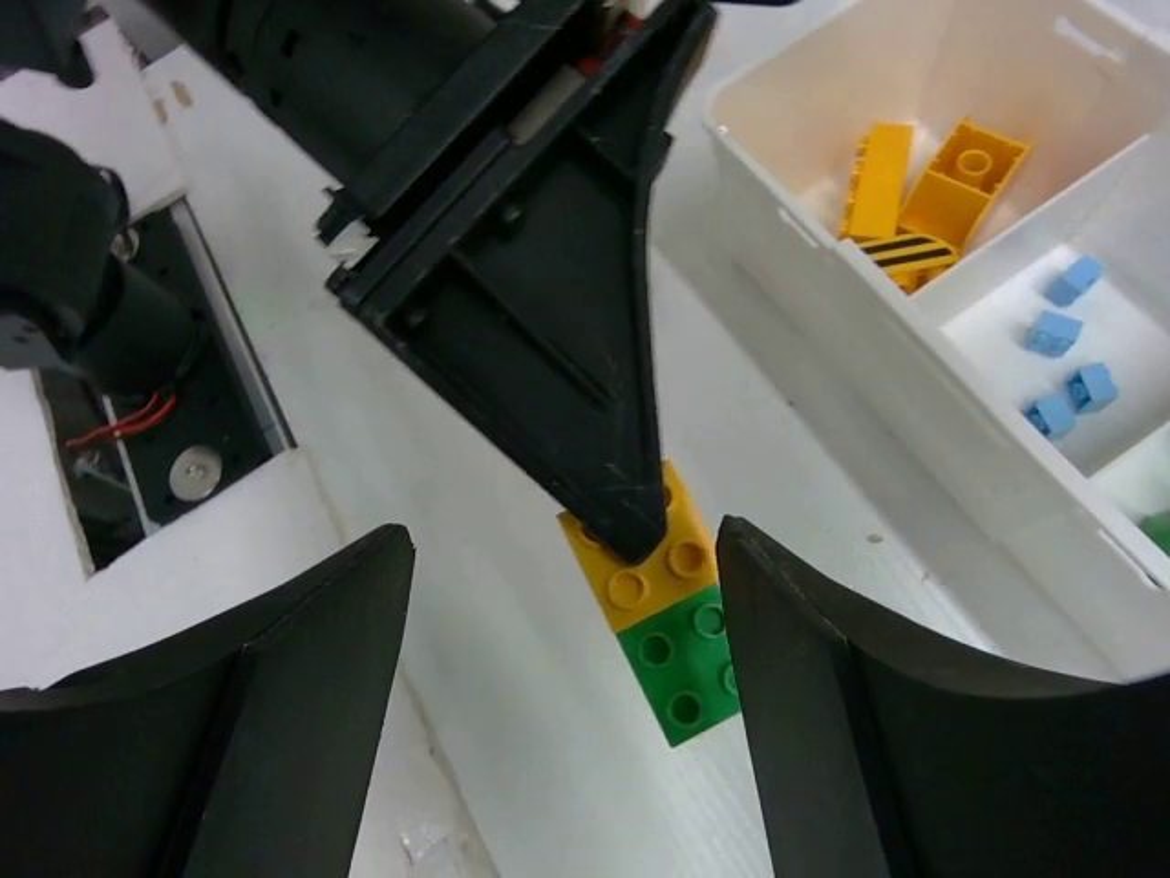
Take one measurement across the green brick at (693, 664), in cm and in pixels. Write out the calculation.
Actual size ≈ 3.0 cm
Edges: (666, 609), (721, 720)
Apparent size = √((721 - 666)² + (720 - 609)²) = 124 px
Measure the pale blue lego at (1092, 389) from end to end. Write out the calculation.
Actual size ≈ 1.8 cm
Edges: (1081, 368), (1102, 409)
Apparent size = √((1102 - 1081)² + (409 - 368)²) = 46 px
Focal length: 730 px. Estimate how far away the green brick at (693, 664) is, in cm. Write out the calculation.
Distance from the camera = focal length · actual size / apparent size = 730 · 3.0 / 124 = 17.7 cm
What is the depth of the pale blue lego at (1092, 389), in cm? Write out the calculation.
Distance from the camera = focal length · actual size / apparent size = 730 · 1.8 / 46 = 28.6 cm
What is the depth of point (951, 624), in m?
0.29
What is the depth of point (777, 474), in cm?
32.2
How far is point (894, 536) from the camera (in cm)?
30.4
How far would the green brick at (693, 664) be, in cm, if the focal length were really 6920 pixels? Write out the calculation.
Distance from the camera = focal length · actual size / apparent size = 6920 · 3.0 / 124 = 167.4 cm
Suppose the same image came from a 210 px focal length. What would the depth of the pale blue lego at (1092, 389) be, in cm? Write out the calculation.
Distance from the camera = focal length · actual size / apparent size = 210 · 1.8 / 46 = 8.2 cm
